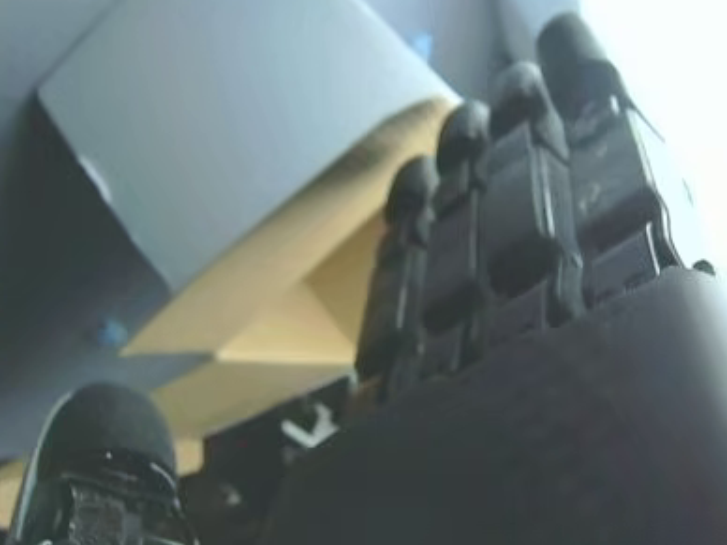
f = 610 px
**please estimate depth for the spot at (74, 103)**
30.0cm

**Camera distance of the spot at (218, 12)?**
27.7cm

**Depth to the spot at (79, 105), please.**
29.8cm

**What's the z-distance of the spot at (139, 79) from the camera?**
28.7cm

